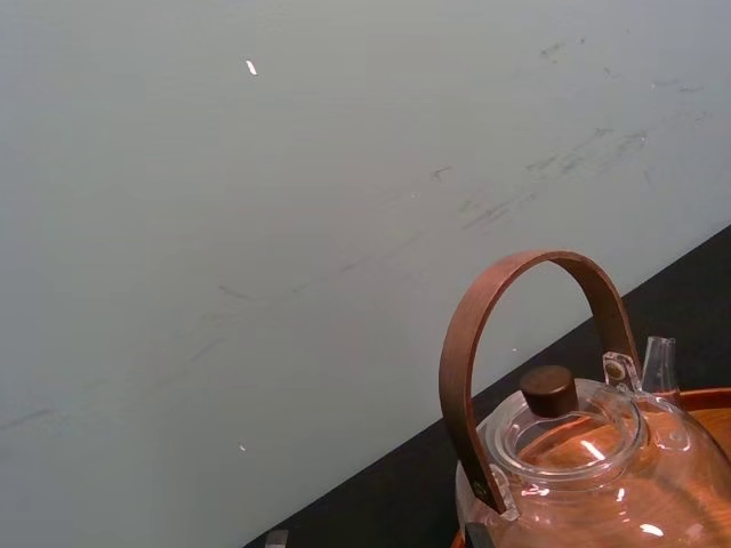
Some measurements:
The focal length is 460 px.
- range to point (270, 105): 36.8 centimetres.
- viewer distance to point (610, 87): 44.8 centimetres.
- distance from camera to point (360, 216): 40.2 centimetres.
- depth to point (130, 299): 36.8 centimetres.
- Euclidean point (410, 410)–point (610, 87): 37.8 centimetres.
